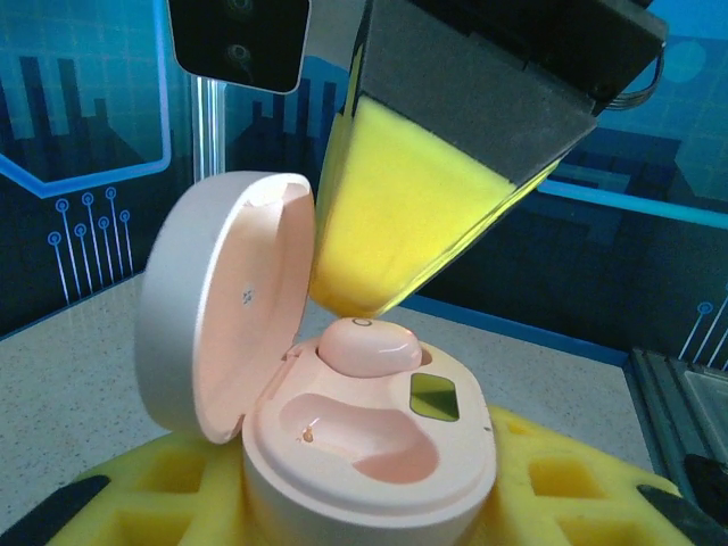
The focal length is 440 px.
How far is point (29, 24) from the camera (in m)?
0.471
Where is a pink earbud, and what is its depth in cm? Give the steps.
Location: (366, 345)
Opposite edges: (317, 348), (421, 348)
Size in the image = 421 − 317 = 104 px
Physical size ≈ 2.0 cm
Depth = focal length × physical size ÷ size in the image = 440 × 2.0 ÷ 104 = 8.5 cm
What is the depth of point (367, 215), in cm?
8.4
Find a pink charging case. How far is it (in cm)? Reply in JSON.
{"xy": [375, 466], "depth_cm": 6.4}
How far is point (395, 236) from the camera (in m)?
0.084
